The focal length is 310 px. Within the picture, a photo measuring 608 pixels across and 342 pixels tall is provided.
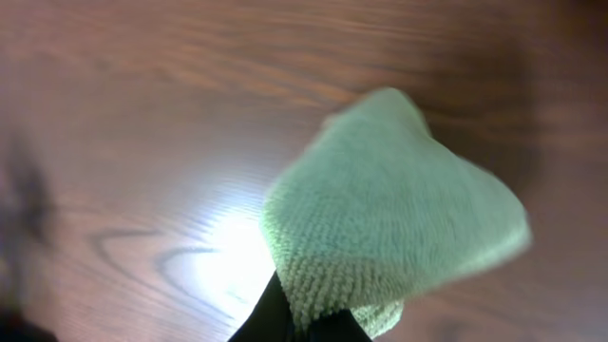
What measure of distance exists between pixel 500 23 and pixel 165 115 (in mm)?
355

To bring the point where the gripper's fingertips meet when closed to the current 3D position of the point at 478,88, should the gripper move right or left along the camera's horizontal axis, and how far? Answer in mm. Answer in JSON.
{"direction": "right", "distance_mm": 165}

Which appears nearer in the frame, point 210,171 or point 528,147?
point 528,147

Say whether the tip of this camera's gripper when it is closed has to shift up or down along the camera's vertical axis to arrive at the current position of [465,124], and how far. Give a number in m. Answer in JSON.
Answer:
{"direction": "up", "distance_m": 0.077}

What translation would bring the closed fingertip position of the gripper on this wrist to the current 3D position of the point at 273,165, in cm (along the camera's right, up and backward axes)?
(-3.0, 3.9, -24.0)

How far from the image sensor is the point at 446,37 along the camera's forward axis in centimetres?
28.7

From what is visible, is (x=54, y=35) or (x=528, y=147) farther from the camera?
(x=54, y=35)

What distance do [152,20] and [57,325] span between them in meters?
0.43

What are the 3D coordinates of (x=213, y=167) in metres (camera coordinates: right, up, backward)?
(-0.100, 0.002, -0.350)

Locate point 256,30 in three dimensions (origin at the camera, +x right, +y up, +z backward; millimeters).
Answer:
(-47, 148, -326)

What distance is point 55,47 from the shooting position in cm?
38.5

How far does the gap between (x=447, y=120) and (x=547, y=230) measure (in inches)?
5.34

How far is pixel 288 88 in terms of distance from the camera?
32.4 cm

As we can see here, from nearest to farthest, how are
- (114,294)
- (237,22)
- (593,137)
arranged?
(593,137) → (237,22) → (114,294)

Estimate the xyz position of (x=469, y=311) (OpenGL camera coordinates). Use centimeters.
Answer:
(16.6, -14.0, -30.2)

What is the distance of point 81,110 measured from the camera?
0.38 m

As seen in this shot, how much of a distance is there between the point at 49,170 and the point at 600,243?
0.62 m

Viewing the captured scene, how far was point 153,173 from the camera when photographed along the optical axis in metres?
0.37

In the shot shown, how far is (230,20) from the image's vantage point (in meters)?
0.33

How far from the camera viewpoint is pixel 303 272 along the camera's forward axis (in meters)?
0.08

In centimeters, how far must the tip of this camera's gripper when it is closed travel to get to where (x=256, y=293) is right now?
28.2

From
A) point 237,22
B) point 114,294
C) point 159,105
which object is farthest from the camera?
point 114,294

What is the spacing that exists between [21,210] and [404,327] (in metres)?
0.51

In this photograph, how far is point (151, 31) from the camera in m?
0.35

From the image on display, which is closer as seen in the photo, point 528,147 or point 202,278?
point 528,147

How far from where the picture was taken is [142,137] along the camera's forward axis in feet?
1.21

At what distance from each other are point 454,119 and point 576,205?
0.13 metres
